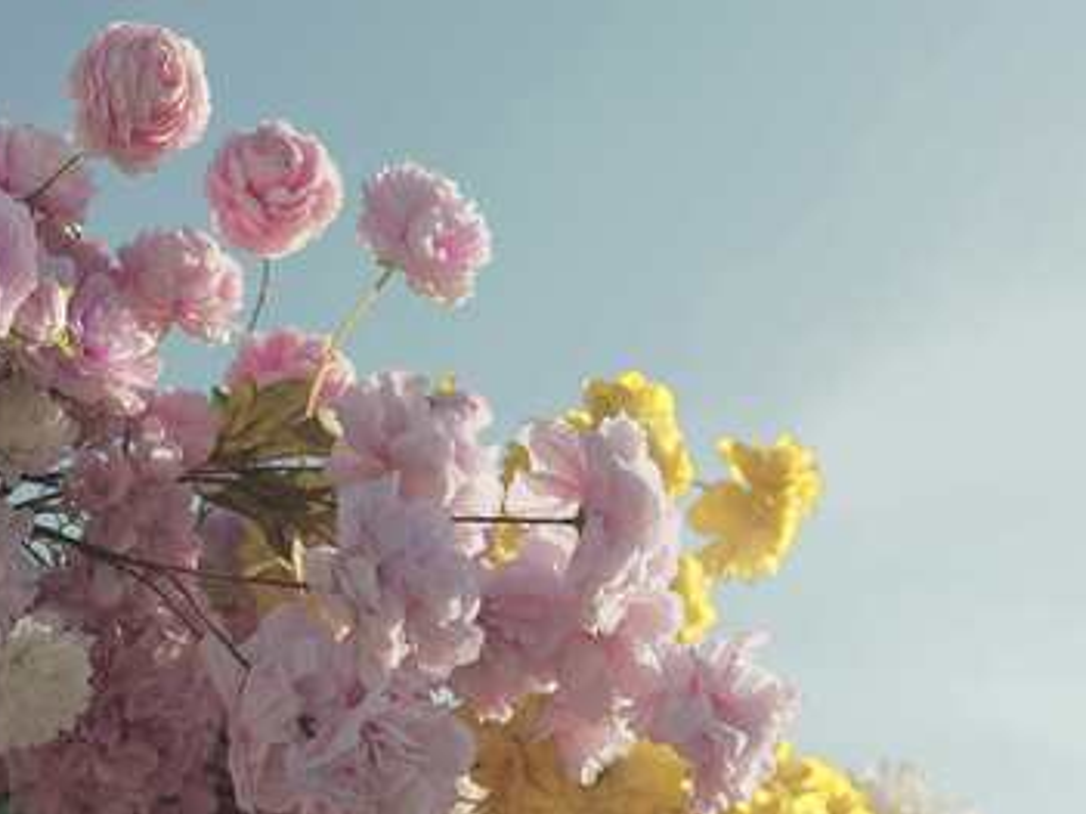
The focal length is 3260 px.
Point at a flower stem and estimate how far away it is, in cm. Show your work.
Location: (348, 329)
Opposite edges: (307, 413), (388, 264)
Size in pixels = √((388 - 307)² + (413 - 264)²) = 170 px
Actual size ≈ 7.1 cm
Distance = focal length · actual size / size in pixels = 3260 · 7.1 / 170 = 136.2 cm
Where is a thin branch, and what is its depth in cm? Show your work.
Location: (165, 567)
Opposite edges: (32, 530), (307, 589)
Size in pixels = √((307 - 32)² + (589 - 530)²) = 281 px
Actual size ≈ 11.3 cm
Distance = focal length · actual size / size in pixels = 3260 · 11.3 / 281 = 131.1 cm
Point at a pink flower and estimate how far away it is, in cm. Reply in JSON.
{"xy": [338, 750], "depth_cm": 119.5}
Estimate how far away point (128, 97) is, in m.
1.315
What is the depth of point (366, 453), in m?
1.243
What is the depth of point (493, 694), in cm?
126.7
